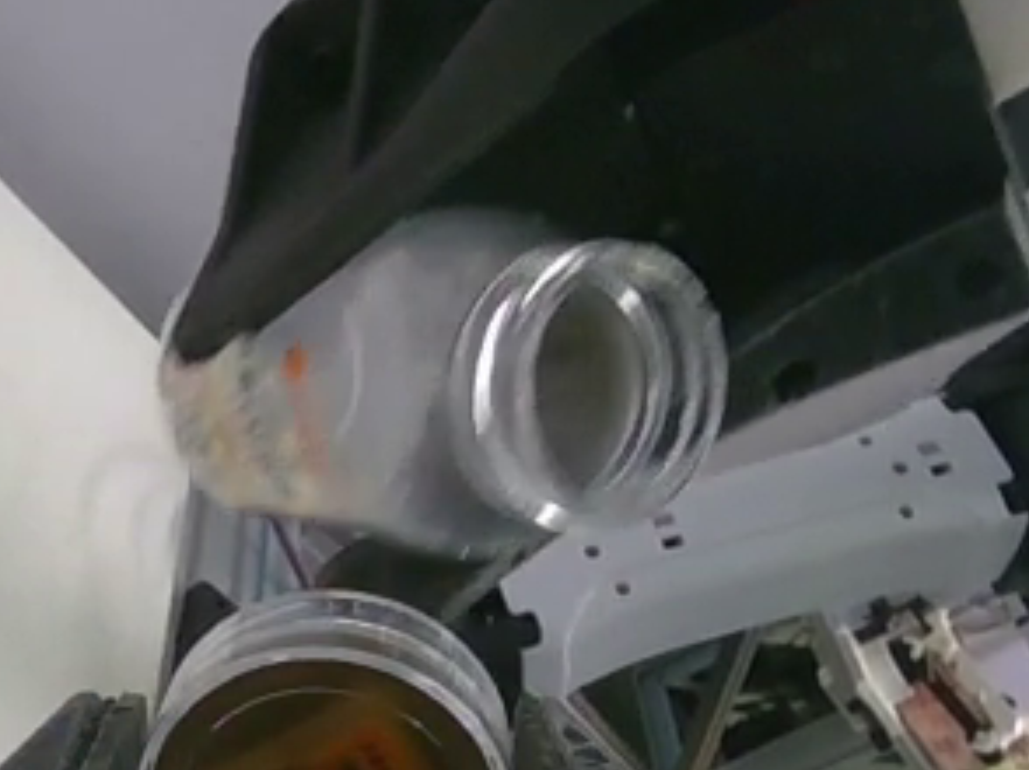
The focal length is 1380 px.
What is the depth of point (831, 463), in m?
0.509
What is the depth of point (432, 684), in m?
0.136
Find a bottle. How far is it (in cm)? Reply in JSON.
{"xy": [495, 386], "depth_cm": 17.6}
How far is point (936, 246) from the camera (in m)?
0.222
